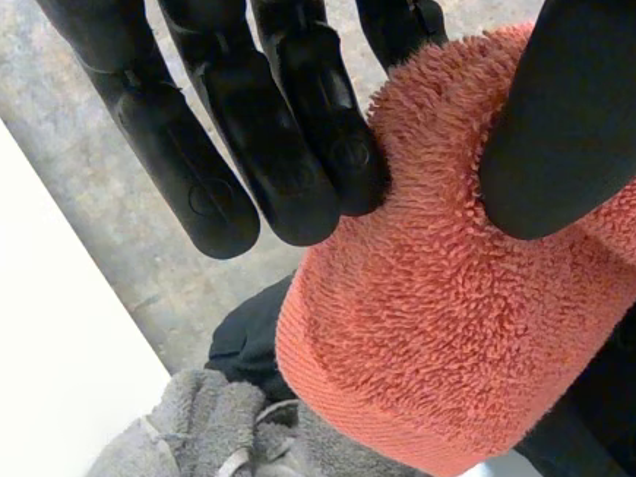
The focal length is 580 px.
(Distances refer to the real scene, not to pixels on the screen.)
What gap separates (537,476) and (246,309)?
0.273 meters

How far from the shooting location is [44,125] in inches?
23.83

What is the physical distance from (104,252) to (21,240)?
0.398 ft

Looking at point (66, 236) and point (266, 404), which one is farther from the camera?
point (66, 236)

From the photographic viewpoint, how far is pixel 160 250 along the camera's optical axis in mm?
636

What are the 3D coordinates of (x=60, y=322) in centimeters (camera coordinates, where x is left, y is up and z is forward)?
(21.5, -7.1, 50.0)

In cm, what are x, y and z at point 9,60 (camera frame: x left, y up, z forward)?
(30.1, 17.4, 59.3)

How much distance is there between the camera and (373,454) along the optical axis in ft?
1.005

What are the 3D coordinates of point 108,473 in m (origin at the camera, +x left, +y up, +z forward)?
(0.115, -0.130, 0.325)

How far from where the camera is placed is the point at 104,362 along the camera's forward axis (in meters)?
0.533

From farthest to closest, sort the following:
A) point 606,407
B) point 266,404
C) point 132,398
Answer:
1. point 132,398
2. point 266,404
3. point 606,407

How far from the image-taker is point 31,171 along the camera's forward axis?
1.959 ft

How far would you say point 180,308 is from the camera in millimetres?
649

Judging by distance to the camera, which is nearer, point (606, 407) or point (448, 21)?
point (606, 407)

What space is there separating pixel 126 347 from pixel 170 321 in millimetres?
72

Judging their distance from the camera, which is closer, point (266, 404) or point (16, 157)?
point (266, 404)

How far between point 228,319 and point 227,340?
3.2 cm

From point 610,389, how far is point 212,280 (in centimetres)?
46.5

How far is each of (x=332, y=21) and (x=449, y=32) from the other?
123 mm

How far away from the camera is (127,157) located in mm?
615

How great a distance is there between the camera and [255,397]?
38.9cm

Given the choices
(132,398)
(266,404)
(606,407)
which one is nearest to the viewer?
(606,407)

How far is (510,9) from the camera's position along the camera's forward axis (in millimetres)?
591
